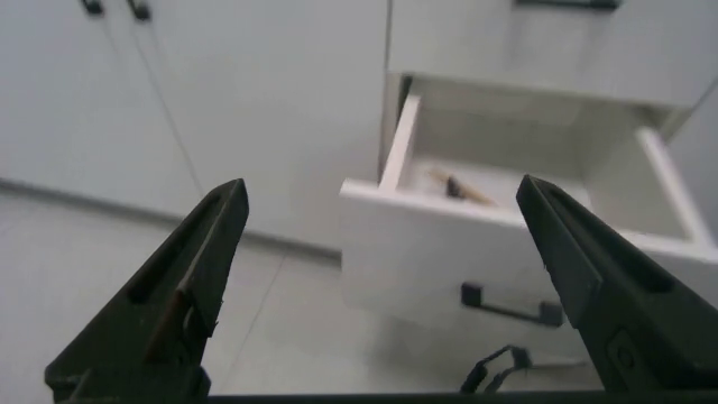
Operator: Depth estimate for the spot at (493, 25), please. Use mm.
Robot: Looks like 435 mm.
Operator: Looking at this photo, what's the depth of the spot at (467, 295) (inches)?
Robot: Somewhere near 15.5 in.
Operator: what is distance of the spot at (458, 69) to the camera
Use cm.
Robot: It's 48.2 cm away.
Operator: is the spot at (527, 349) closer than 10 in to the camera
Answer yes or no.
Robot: no
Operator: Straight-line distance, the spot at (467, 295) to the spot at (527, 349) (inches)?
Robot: Best guess: 6.2 in.
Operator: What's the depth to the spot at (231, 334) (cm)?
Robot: Approximately 80.2 cm.
